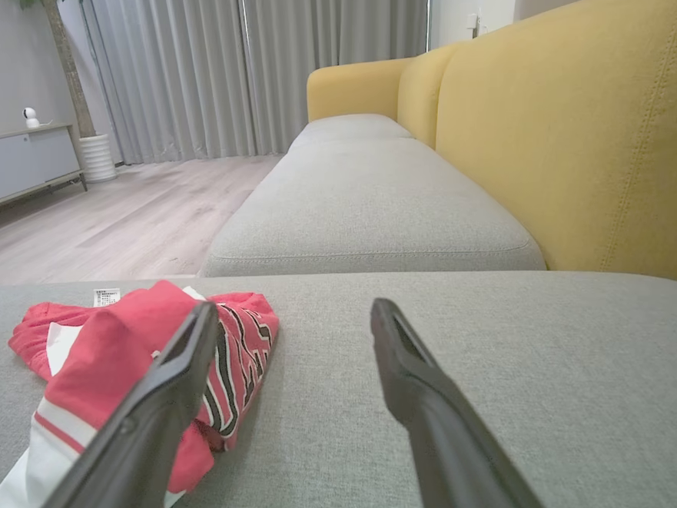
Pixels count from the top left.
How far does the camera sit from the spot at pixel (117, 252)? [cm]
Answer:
152.8 centimeters
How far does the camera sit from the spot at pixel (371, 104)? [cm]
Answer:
267.2 centimeters
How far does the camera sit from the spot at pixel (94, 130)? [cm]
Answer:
299.4 centimeters
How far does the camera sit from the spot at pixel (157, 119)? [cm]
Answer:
356.9 centimeters
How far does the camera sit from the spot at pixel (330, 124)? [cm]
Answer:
220.7 centimeters
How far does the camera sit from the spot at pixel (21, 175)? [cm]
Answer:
209.7 centimeters
